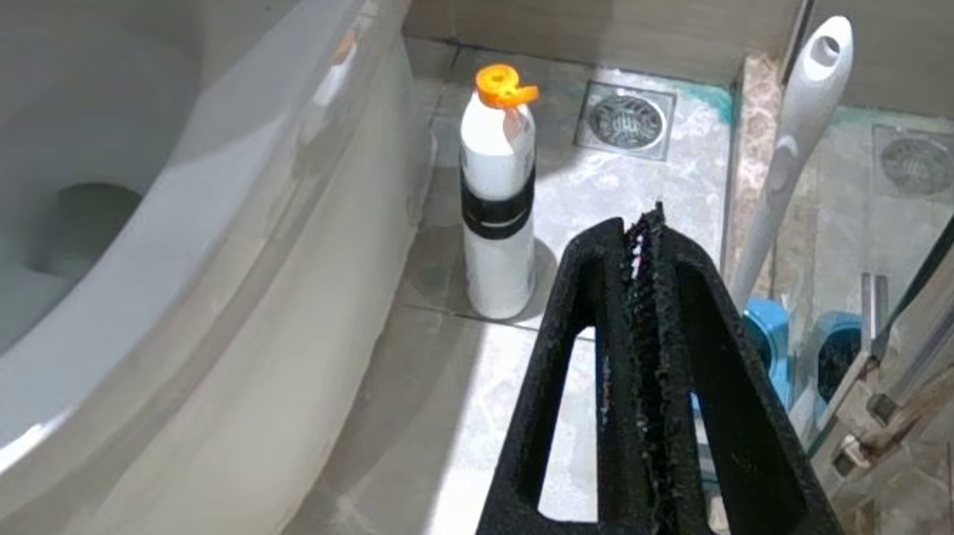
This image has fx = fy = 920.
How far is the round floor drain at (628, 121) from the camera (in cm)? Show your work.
Real span ≈ 7.7 cm
Opposite edges: (589, 121), (663, 121)
Apparent span = 663 - 589 = 74 px
Depth = focal length * real span / apparent span = 920 * 7.7 / 74 = 95.7 cm
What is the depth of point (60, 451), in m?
0.360
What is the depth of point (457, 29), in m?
0.973
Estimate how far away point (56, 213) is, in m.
0.603
